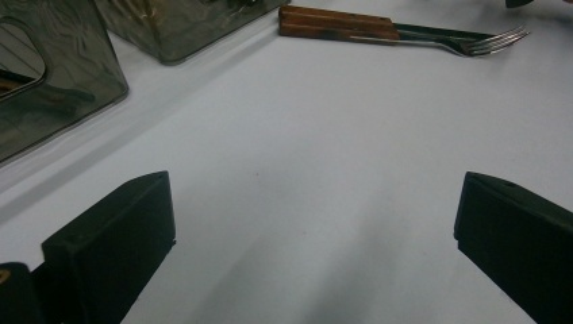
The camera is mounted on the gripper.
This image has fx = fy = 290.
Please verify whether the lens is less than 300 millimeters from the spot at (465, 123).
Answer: Yes
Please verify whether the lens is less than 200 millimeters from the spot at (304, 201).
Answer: Yes
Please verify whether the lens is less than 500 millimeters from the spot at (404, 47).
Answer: Yes
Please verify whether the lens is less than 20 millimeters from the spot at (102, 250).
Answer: No
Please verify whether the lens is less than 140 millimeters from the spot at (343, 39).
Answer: No
